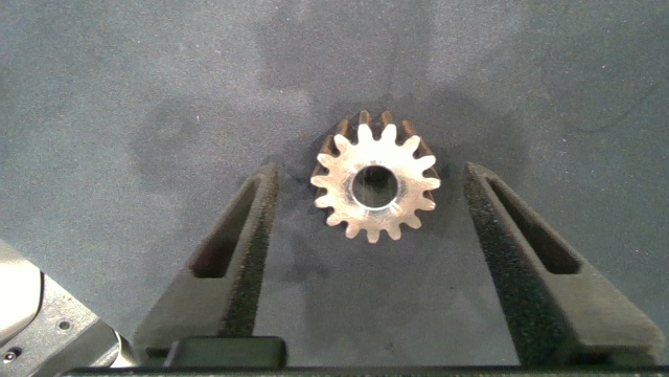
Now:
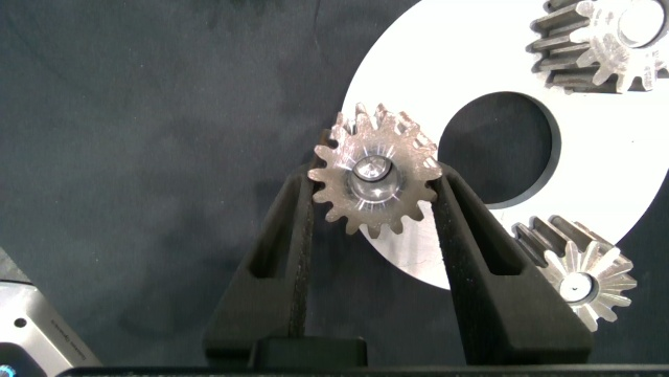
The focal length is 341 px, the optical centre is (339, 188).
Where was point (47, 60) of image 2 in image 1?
out of view
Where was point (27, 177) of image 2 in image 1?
out of view
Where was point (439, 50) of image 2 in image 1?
out of view
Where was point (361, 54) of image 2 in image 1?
out of view
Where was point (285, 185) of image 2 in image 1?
on the gripper
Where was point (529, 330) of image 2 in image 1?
on the gripper
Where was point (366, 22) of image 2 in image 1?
out of view
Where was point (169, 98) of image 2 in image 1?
out of view
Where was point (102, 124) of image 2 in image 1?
out of view
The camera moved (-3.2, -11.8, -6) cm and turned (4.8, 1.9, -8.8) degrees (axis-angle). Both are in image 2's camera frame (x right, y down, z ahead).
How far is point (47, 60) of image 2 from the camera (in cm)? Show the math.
Same point in image 1: out of view, so can't triangulate
Depth by eye ≈ 15.6 cm
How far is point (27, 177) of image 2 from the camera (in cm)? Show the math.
Same point in image 1: out of view, so can't triangulate
Depth by eye ≈ 17.6 cm
